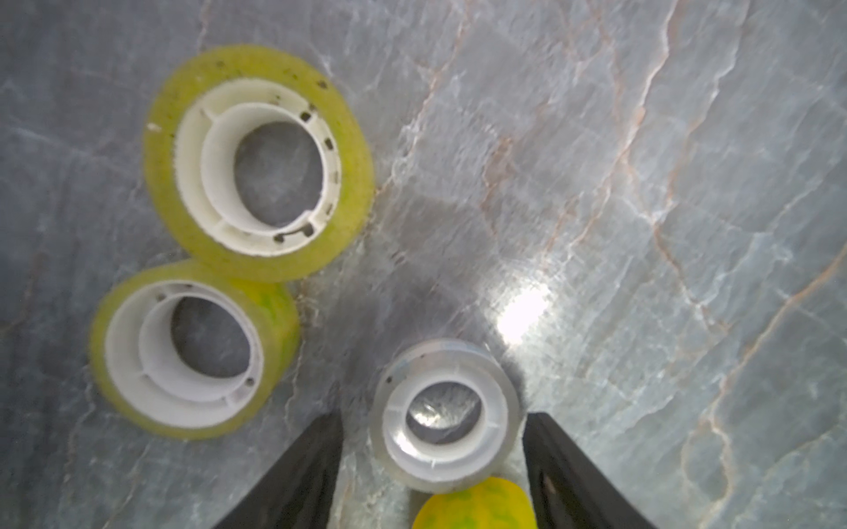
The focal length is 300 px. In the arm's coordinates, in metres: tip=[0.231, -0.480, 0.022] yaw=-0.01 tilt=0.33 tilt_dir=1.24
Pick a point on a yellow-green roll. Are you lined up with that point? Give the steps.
Yellow-green roll: at (474, 504)
Where the gripper would land: (426, 419)
Error right in the image ≈ 0.014 m
Error up in the image ≈ -0.023 m
Image right, in the arm's axes = (cos(yaw), sin(yaw)) = (cos(-0.01), sin(-0.01)) = (1.000, -0.010)
Image up, in the arm's axes = (-sin(yaw), cos(yaw)) = (0.010, 1.000)
Move = error right × image right + error up × image up = 0.014 × (1.000, -0.010) + (-0.023) × (0.010, 1.000) = (0.014, -0.023) m
New position = tip + move = (0.231, -0.480) + (0.014, -0.023) = (0.245, -0.503) m
Length of the move = √(0.014² + (-0.023)²) = 0.027 m
Lined up (within 0.02 m)? 0.027 ≥ 0.02, so no
